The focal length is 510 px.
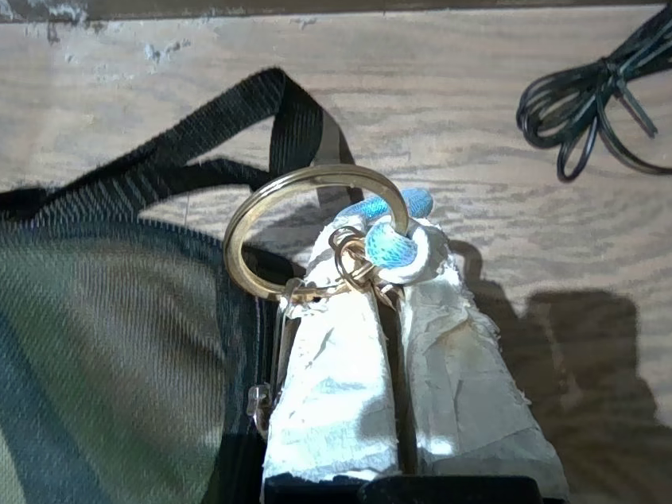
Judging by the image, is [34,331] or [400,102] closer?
[34,331]

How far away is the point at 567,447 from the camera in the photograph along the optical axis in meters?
0.26

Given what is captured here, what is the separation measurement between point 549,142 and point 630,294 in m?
0.09

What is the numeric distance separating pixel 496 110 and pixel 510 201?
0.174ft

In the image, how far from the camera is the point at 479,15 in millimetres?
300

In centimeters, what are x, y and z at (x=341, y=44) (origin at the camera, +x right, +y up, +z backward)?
(0.3, 12.7, -31.7)

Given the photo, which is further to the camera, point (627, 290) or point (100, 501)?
point (627, 290)

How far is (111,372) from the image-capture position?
0.12 m

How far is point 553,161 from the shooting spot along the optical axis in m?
0.28

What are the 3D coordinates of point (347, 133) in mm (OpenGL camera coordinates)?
(6, 71, -309)

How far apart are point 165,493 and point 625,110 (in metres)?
0.29

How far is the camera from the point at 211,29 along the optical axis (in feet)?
1.11

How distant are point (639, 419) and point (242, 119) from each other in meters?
0.27

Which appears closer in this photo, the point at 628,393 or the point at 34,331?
the point at 34,331

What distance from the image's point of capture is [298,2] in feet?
1.02

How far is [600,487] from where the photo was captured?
0.834 ft

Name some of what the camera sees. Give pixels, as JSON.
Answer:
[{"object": "zip ring", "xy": [311, 228]}]

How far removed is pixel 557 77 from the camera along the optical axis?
0.28 m
